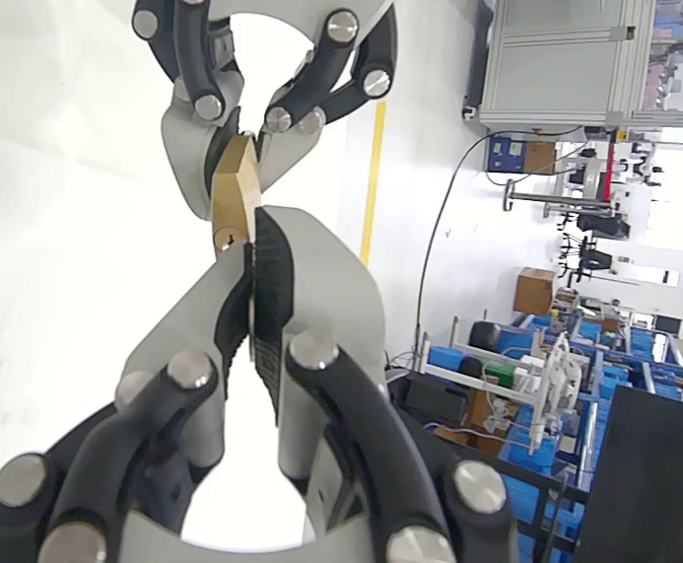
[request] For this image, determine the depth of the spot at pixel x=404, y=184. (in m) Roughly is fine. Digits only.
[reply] 2.6
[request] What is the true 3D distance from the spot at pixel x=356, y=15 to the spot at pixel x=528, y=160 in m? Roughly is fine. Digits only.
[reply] 4.0
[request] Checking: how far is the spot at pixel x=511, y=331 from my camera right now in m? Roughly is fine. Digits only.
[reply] 4.6
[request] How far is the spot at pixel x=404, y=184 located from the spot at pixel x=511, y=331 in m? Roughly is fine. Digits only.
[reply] 2.5
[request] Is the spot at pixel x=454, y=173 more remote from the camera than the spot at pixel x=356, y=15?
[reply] Yes
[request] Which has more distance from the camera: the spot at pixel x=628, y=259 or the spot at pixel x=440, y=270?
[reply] spot at pixel x=628, y=259
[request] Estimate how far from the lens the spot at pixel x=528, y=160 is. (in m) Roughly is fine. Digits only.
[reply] 3.8
